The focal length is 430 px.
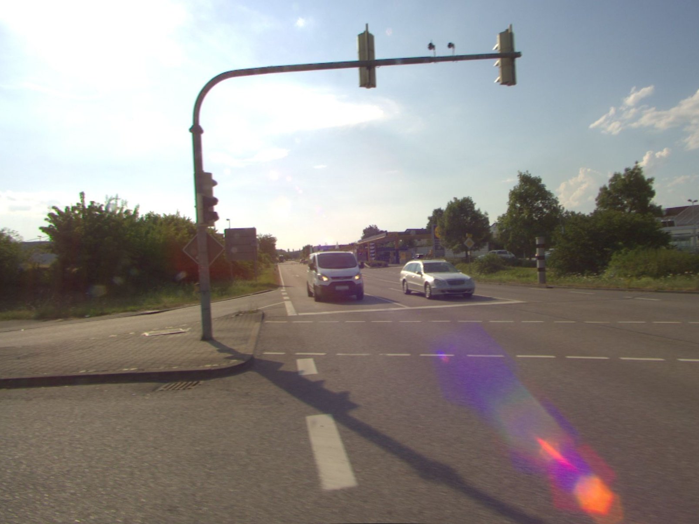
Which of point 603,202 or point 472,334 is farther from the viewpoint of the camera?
point 603,202

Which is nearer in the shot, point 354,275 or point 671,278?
point 354,275

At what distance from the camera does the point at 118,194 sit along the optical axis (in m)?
26.7

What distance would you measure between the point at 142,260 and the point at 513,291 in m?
22.2

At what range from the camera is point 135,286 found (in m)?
25.9

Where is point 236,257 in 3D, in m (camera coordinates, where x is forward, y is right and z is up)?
(35.65, -9.13, 0.34)

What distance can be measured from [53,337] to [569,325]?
12.2 m

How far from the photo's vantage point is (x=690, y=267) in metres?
20.1

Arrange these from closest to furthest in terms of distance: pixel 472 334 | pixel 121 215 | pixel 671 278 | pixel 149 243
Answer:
pixel 472 334 < pixel 671 278 < pixel 121 215 < pixel 149 243

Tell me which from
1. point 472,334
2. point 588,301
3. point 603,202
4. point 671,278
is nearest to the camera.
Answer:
point 472,334

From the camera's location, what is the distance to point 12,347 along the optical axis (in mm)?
8770

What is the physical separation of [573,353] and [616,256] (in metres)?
19.4

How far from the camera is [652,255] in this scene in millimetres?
20143

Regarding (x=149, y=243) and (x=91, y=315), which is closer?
(x=91, y=315)

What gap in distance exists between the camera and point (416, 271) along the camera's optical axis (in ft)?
59.8

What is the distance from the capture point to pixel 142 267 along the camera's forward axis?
28.6 meters

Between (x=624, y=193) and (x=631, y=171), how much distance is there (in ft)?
6.17

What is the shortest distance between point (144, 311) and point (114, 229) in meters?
9.34

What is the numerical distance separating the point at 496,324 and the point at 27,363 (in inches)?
347

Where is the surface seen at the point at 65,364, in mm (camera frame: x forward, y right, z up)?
(6833, -4329, -1514)

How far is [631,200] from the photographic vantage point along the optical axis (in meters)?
33.3

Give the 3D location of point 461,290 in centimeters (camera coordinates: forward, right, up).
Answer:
(1587, 425, -103)

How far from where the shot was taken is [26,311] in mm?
16896
